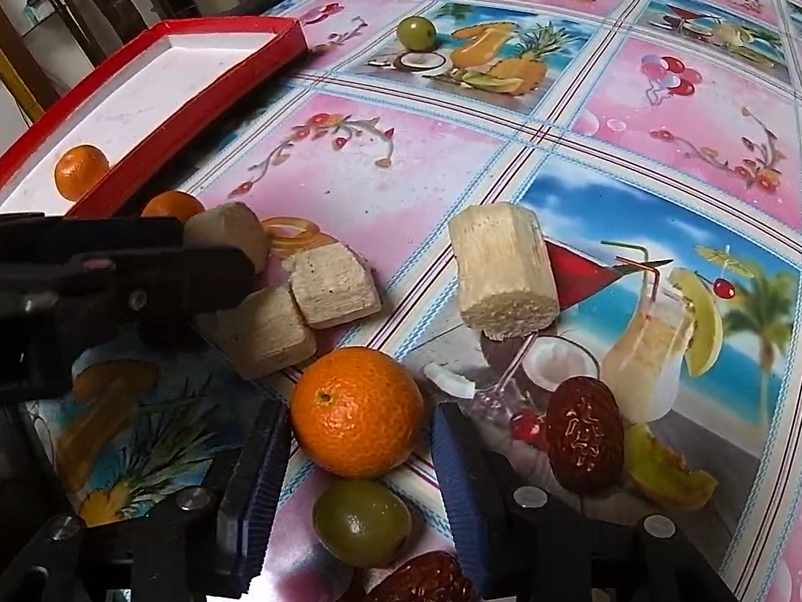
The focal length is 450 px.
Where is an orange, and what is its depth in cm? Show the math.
Pixel: (355, 407)
Opposite edges: (302, 376), (411, 449)
Size in pixels = sqrt((411 - 302)^2 + (449 - 376)^2) = 131 px
True size: about 3.4 cm
Distance = focal length * true size / size in pixels = 450 * 3.4 / 131 = 11.7 cm
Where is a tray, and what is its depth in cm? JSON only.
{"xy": [157, 90], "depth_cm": 31.1}
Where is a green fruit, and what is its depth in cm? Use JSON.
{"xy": [360, 522], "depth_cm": 10.2}
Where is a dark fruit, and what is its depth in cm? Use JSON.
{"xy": [428, 591], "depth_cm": 9.0}
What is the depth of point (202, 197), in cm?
22.4
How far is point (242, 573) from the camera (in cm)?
6.3
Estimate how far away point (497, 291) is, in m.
0.121
